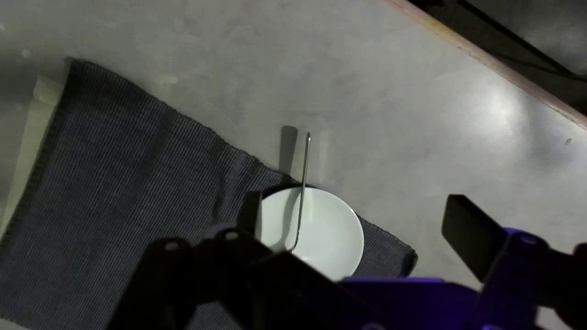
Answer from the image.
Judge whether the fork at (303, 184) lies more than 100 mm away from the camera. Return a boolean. True
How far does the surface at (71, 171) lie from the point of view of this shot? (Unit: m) It's roughly 0.349 m from the lens.
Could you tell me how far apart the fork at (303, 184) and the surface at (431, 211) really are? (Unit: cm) They're about 15.7 cm apart.
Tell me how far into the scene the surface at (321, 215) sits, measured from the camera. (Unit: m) Its depth is about 0.371 m.
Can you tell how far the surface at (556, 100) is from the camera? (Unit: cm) The camera is 34.8 cm from the surface at (556, 100).
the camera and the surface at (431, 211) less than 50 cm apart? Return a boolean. True
